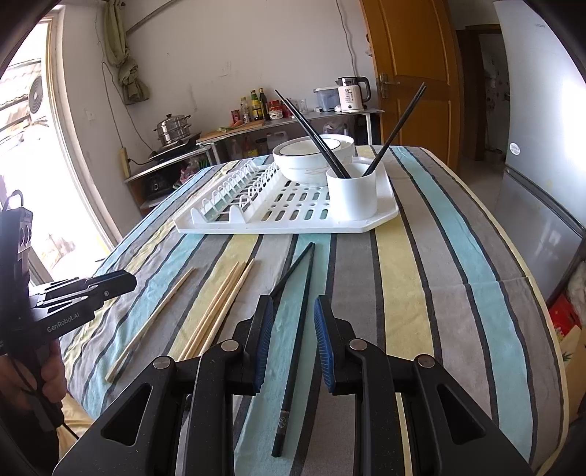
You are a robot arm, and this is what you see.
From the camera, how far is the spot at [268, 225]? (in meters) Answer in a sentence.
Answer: The range from the camera to the spot at [268, 225] is 0.325 meters.
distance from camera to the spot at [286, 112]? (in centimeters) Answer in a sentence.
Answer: Along the camera's viewing axis, the spot at [286, 112] is 145.8 centimeters out.
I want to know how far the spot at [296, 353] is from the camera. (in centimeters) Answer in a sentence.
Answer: The camera is separated from the spot at [296, 353] by 17.7 centimeters.
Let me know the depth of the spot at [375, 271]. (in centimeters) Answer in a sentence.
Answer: Seen from the camera, the spot at [375, 271] lies at a depth of 23.4 centimeters.
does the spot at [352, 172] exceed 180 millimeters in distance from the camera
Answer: Yes.
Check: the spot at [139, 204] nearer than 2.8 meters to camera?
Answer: Yes.
